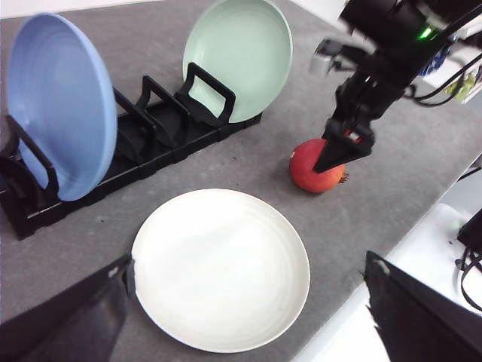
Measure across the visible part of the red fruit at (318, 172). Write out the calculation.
True span ≈ 7.8 cm
Edges: (303, 142), (327, 189)
Span in the image = sqrt((327 - 303)^2 + (189 - 142)^2) = 53 px
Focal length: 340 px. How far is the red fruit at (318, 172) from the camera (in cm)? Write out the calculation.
Depth = focal length * true span / span in the image = 340 * 7.8 / 53 = 50.0 cm
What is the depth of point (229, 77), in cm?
59.1
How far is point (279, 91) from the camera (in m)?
0.521
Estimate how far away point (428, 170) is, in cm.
63.8
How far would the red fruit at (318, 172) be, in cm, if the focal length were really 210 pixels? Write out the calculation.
Depth = focal length * true span / span in the image = 210 * 7.8 / 53 = 30.9 cm
